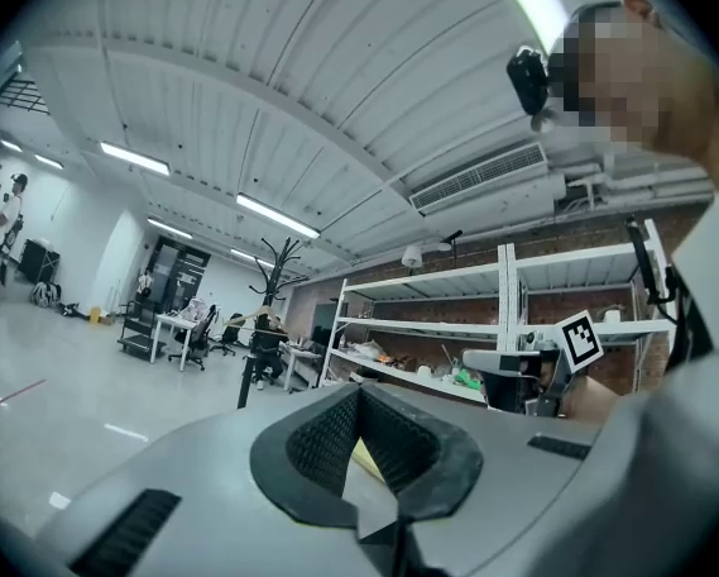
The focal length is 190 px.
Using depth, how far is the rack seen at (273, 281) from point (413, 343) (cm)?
Approx. 178.8 centimetres
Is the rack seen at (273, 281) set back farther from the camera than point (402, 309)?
No
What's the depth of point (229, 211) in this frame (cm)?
Approx. 312.9 centimetres
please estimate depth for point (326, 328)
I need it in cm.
Approx. 325.9 centimetres
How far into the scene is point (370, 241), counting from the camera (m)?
Approx. 3.311 metres
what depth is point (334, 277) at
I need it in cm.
Approx. 446.6 centimetres
